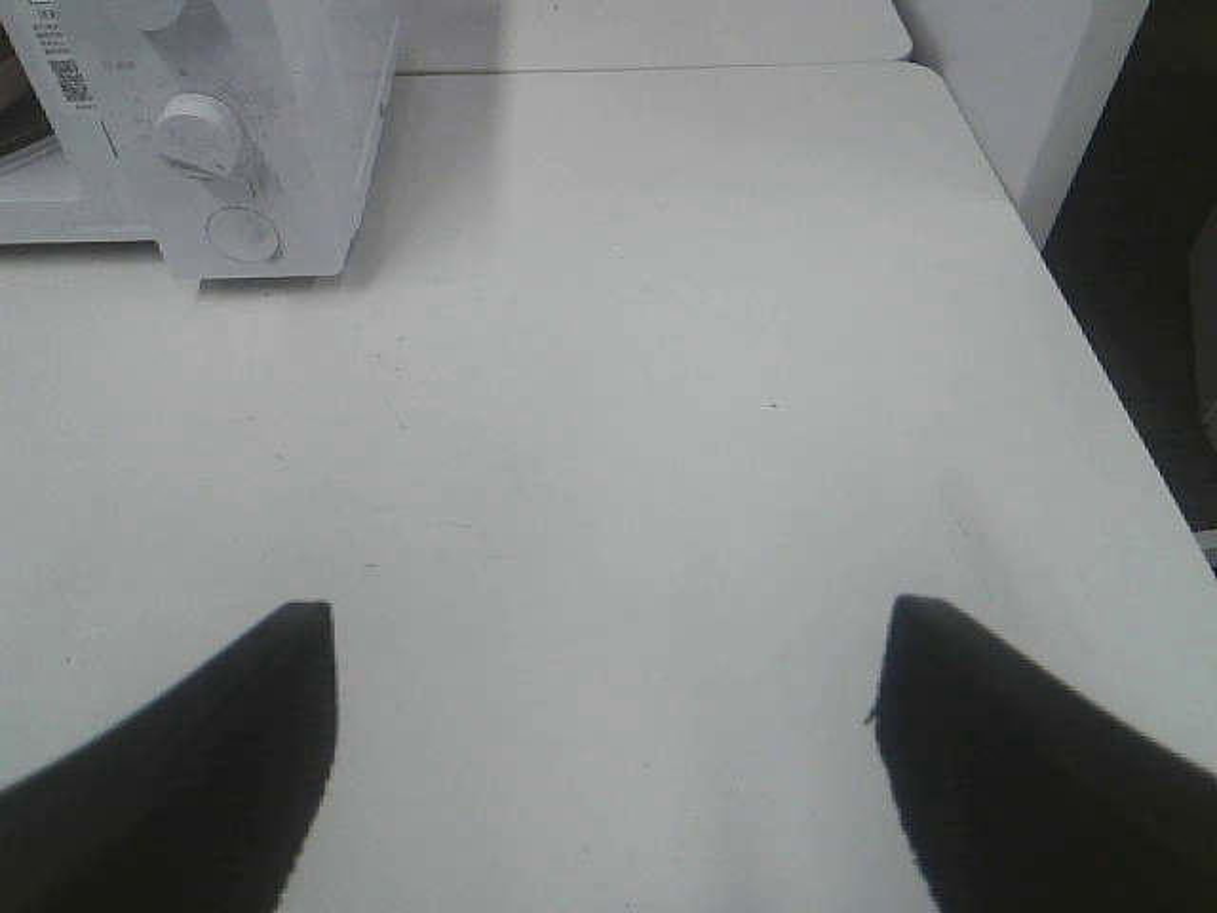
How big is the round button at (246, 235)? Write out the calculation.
Actual size ≈ 3.5 cm
Edge pixels: (210, 235), (278, 235)
Size in pixels = 278 - 210 = 68 px
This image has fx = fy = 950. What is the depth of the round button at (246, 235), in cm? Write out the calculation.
Distance = focal length · actual size / size in pixels = 950 · 3.5 / 68 = 48.9 cm
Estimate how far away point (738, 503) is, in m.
0.441
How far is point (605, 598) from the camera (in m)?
0.408
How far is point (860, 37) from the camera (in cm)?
73.6
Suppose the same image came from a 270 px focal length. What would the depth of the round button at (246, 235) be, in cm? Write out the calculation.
Distance = focal length · actual size / size in pixels = 270 · 3.5 / 68 = 13.9 cm
